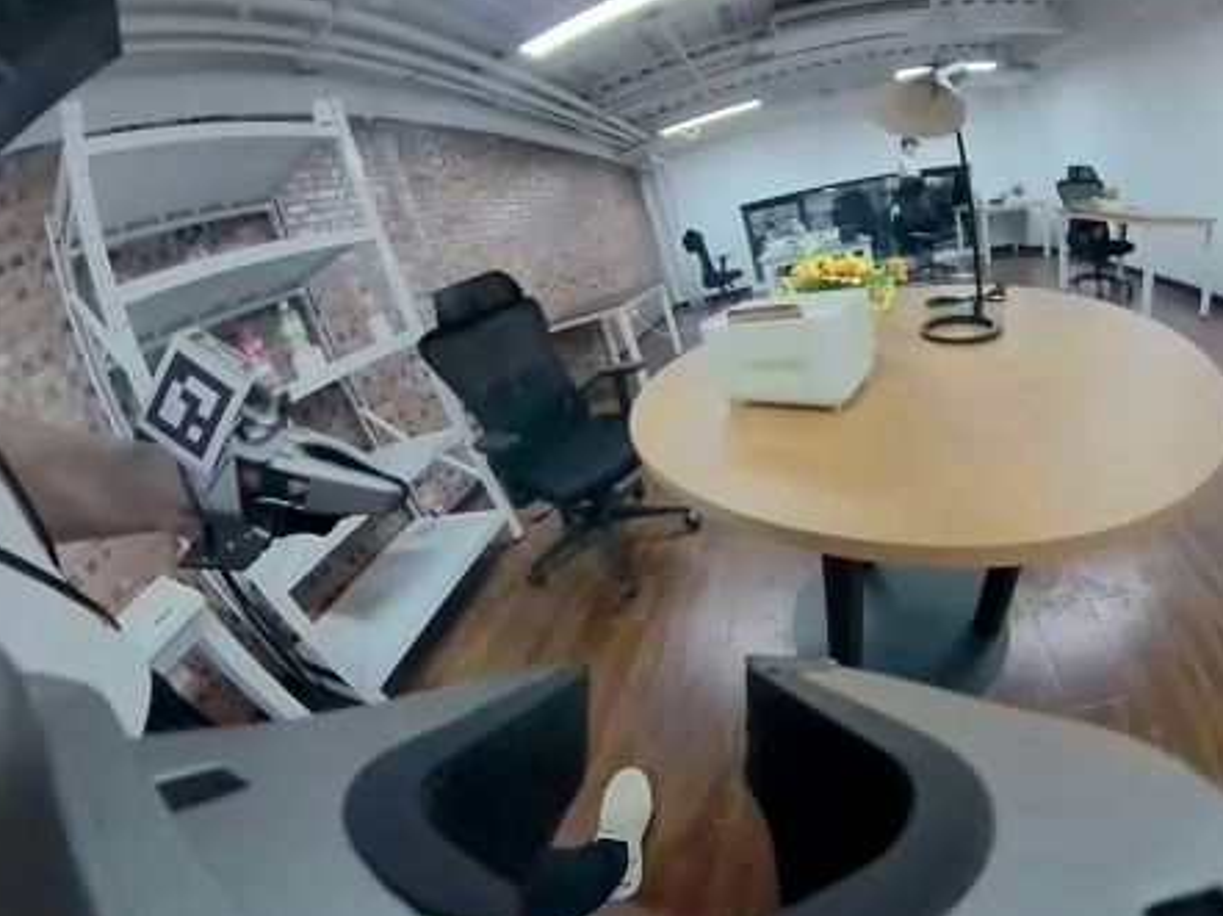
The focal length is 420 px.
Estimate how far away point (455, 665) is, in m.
1.18
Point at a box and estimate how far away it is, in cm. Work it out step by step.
Position in the image: (795, 355)
Opposite edges: (787, 295), (797, 405)
Size in pixels = sqrt((797 - 787)^2 + (405 - 295)^2) = 110 px
Physical size ≈ 13.4 cm
Distance from the camera = focal length * physical size / size in pixels = 420 * 13.4 / 110 = 51.2 cm
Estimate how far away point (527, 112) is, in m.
2.86
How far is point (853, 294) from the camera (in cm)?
49.9
